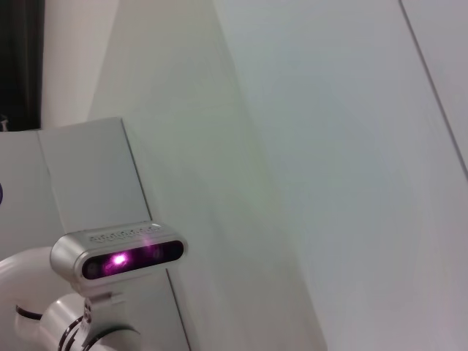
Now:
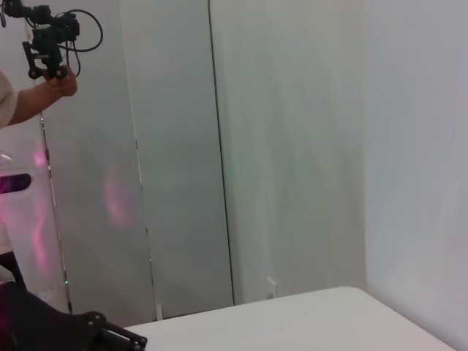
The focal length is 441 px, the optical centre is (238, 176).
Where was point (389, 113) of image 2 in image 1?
[307, 218]
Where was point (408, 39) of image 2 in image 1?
[301, 159]
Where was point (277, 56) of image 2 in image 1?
[207, 194]
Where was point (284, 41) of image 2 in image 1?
[210, 181]
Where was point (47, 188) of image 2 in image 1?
out of view
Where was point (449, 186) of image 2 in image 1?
[368, 263]
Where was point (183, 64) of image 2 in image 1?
[123, 222]
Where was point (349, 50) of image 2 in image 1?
[263, 177]
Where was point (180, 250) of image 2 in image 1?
out of view
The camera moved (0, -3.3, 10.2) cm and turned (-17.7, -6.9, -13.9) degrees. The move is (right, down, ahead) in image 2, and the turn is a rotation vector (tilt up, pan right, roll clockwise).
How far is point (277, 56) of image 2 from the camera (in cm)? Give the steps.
Match in image 1: (207, 194)
Lens distortion: small
Corrected for the turn = (207, 194) rotated by (17.7, 6.9, 13.9) degrees = (273, 54)
Disparity in x = 273 − 277 = -4 px, too small to triangulate
Depth by eye ≈ 109.5 cm
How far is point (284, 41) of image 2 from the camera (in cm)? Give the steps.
Match in image 1: (210, 181)
Lens distortion: small
Corrected for the turn = (210, 181) rotated by (17.7, 6.9, 13.9) degrees = (280, 41)
Disparity in x = 280 − 284 = -4 px, too small to triangulate
Depth by eye ≈ 104.1 cm
